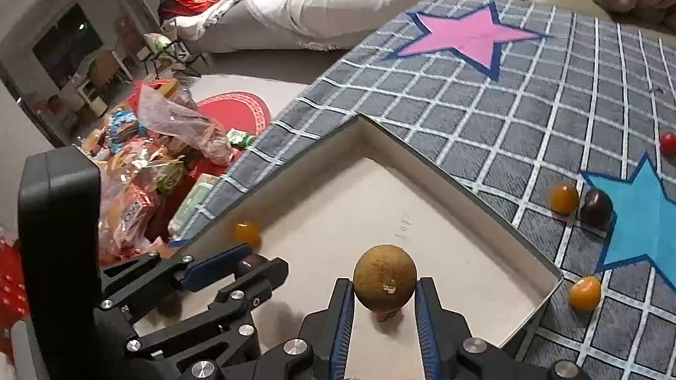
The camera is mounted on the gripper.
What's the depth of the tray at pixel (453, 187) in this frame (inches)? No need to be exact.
8 in
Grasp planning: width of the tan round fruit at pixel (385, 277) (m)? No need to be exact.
0.03 m
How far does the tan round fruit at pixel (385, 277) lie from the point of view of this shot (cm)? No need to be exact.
11 cm
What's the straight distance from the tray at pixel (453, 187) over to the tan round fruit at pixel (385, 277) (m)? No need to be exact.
0.11 m
